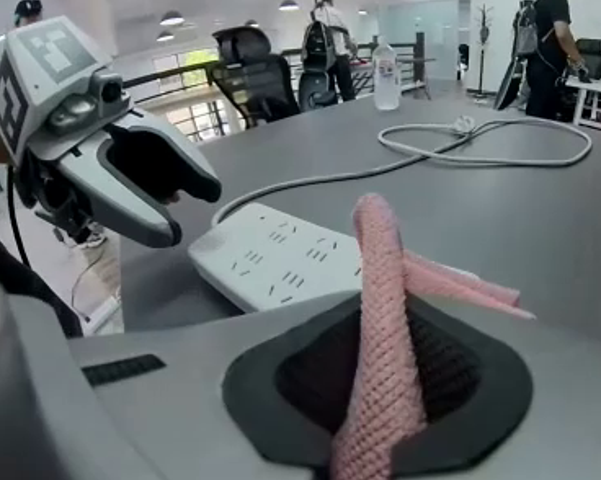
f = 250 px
### How far back from the lens is the surface at column 392, row 178? Use inches.
Roughly 11.8 inches.

### I need to know: is the surface at column 544, row 229 over 3 inches from the camera? Reply YES or NO.
YES.

### quick check: the surface at column 564, row 309 or the surface at column 472, row 255 closer to cam?
The surface at column 564, row 309.

### Measure the surface at column 564, row 309 to the surface at column 490, row 26, straight line. Use inches.
Roughly 212.9 inches.

### Estimate the camera's range to the surface at column 541, row 200. Use inches.
Roughly 7.5 inches.

### how far the surface at column 544, row 229 from the surface at column 472, row 255
Use inches.
Roughly 3.5 inches.

### What's the distance to the surface at column 490, row 26 from the camera position? Use inches.
Roughly 94.0 inches.

### How far into the scene is the surface at column 564, row 141, counting from the camera? Use inches.
Roughly 10.1 inches.

